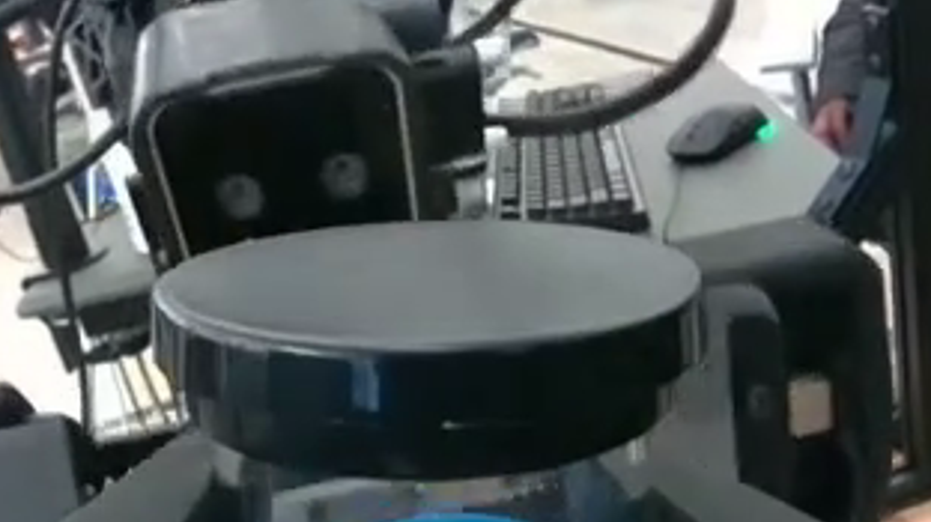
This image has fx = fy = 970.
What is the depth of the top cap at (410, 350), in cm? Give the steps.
Physical size ≈ 4.5 cm
Edges: (168, 350), (693, 350)
Apparent size = 693 - 168 = 525 px
Distance = focal length * physical size / apparent size = 970 * 4.5 / 525 = 8.3 cm
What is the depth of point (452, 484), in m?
0.08
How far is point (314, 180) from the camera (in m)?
0.18
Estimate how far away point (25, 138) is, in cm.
84.6
